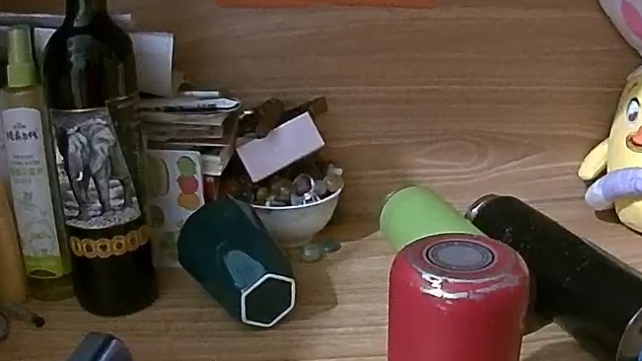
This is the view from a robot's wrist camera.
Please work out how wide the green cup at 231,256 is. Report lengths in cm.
6.2 cm
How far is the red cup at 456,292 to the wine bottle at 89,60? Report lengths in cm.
29.4 cm
